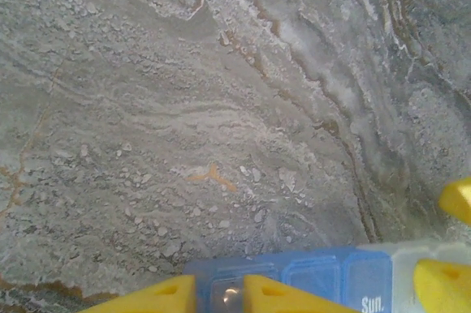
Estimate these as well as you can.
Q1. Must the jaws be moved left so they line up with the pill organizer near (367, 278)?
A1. Nope.

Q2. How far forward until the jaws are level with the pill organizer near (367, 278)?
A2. Approx. 2.5 centimetres.

